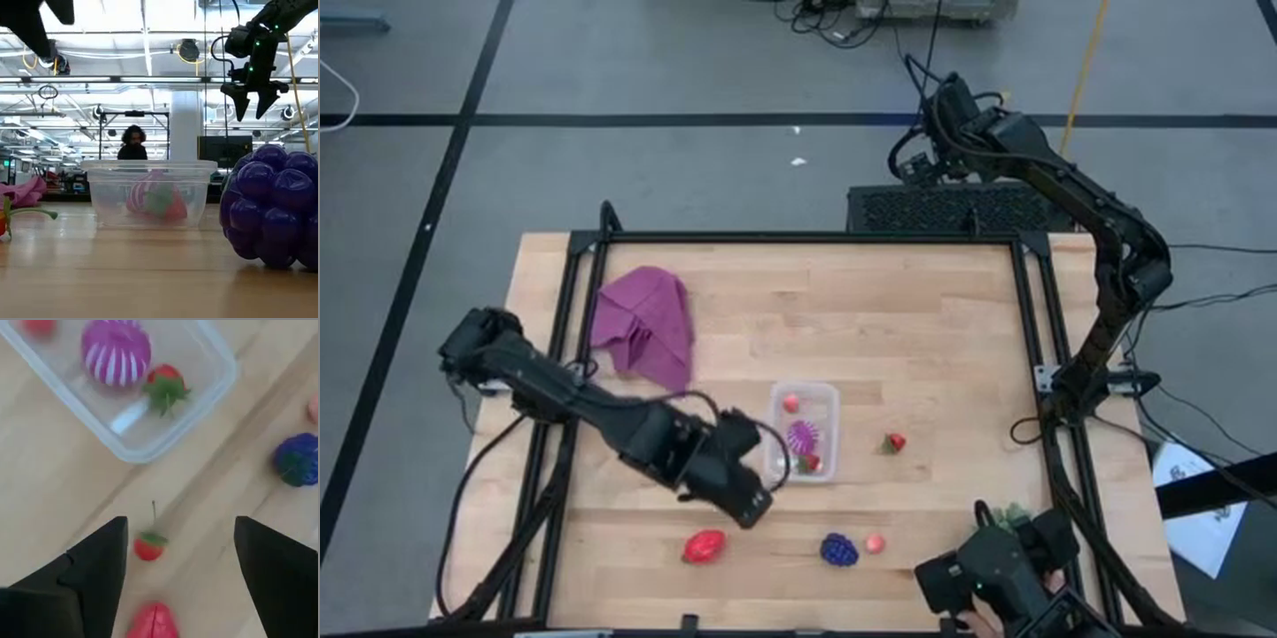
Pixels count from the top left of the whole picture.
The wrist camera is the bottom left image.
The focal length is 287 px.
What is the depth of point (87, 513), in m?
0.25
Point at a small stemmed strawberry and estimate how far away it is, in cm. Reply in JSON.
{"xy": [148, 546], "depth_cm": 24.1}
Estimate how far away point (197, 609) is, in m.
0.27
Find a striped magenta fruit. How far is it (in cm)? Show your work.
Pixel: (116, 352)
Edge pixels: (81, 354), (150, 354)
Size in pixels = 150 - 81 = 69 px
True size ≈ 5.3 cm
Depth = focal length · true size / size in pixels = 287 · 5.3 / 69 = 22.0 cm
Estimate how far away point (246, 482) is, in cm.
28.3
